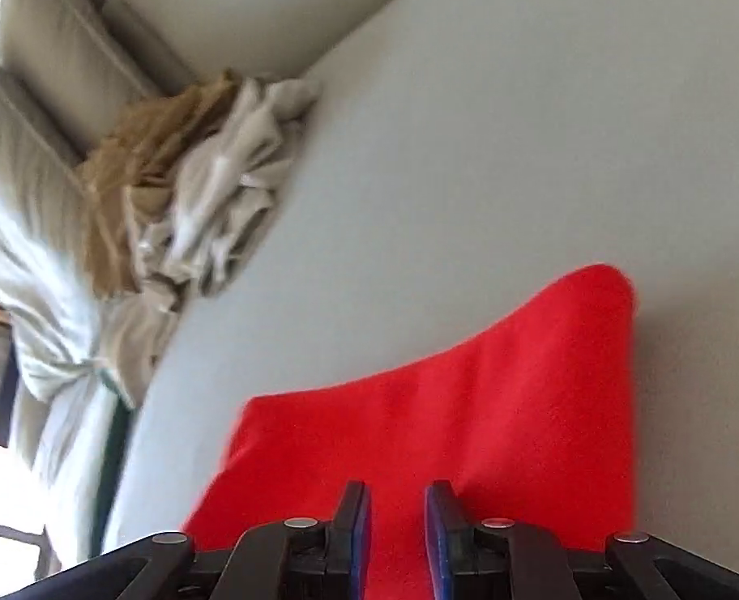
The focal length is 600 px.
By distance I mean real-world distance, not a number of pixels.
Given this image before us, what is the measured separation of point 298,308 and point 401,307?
0.098m

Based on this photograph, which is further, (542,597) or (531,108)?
(531,108)

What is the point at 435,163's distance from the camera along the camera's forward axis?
0.283 meters

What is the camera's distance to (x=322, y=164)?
400 mm

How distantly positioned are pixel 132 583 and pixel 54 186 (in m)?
0.761

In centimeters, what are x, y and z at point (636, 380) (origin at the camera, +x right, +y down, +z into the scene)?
(7.2, 2.1, 15.2)

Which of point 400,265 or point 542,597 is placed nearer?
point 542,597

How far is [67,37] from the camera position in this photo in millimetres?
643

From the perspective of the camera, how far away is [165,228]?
555mm

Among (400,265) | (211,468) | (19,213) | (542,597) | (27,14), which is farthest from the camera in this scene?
(19,213)

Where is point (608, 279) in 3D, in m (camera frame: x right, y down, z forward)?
(0.063, -0.006, 0.152)

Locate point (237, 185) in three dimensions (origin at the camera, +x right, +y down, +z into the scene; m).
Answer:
(-0.103, -0.090, 0.462)

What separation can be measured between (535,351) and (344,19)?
0.447m

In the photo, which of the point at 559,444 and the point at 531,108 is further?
the point at 531,108

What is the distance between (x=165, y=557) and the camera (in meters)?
0.080

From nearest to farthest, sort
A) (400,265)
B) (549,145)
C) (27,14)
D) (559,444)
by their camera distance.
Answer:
(559,444)
(549,145)
(400,265)
(27,14)

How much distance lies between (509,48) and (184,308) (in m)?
0.390

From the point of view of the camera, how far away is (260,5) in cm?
54.5

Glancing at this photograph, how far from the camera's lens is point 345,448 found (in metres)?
0.198

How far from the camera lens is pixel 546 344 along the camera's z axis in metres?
0.152

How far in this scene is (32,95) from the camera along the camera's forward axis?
713 mm

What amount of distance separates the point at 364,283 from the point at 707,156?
17.2cm

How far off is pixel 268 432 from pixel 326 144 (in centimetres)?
24.1
